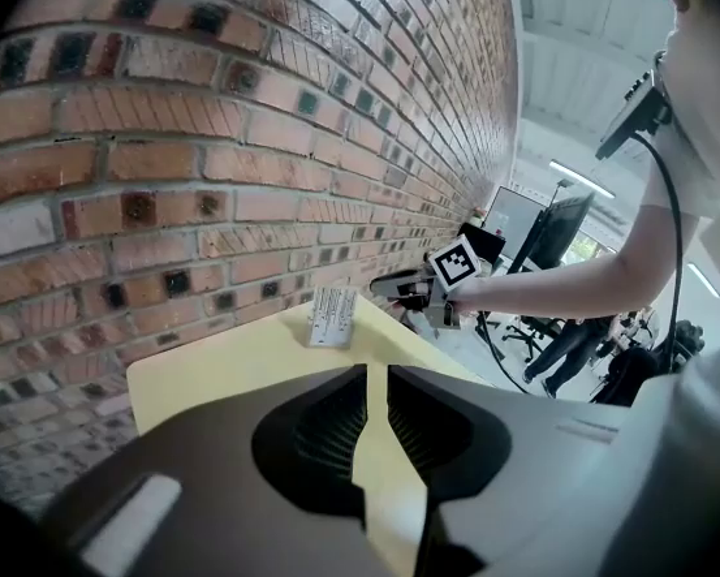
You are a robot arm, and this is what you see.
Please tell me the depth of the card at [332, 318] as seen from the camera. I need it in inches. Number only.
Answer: 16.1
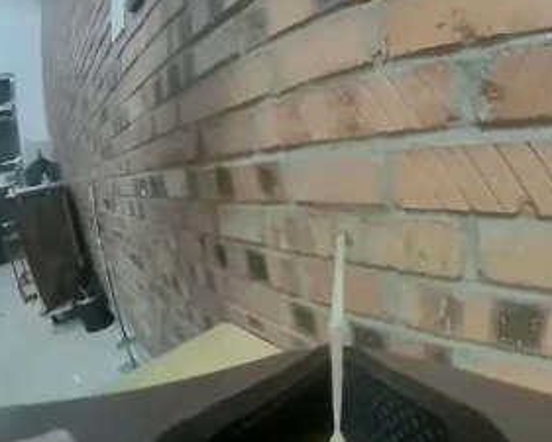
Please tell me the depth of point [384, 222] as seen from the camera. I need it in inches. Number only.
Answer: 9.7
